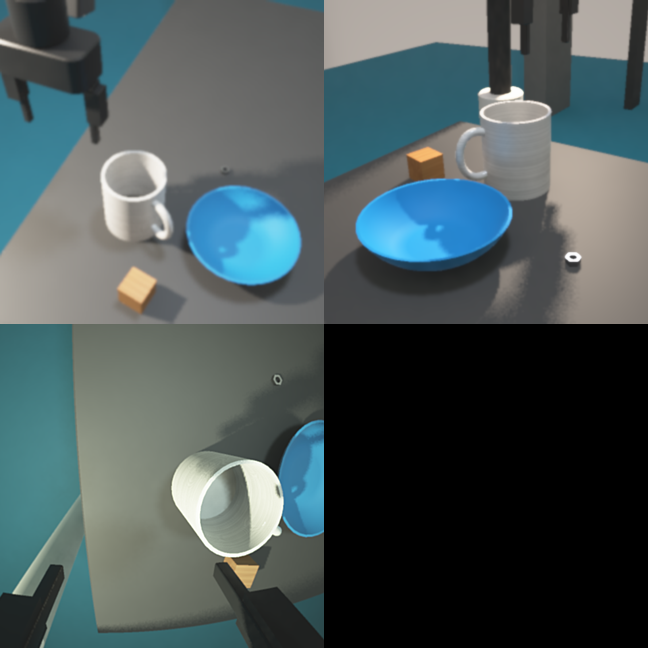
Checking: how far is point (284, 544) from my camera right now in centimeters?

33.5 cm

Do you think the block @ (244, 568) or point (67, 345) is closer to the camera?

the block @ (244, 568)

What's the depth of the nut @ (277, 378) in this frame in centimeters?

27.9 cm

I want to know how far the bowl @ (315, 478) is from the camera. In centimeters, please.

31.7 cm

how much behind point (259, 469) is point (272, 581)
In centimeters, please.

13.8 cm

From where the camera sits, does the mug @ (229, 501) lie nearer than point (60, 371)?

yes

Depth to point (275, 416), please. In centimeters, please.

29.1 cm

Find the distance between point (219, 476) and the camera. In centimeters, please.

29.0 cm

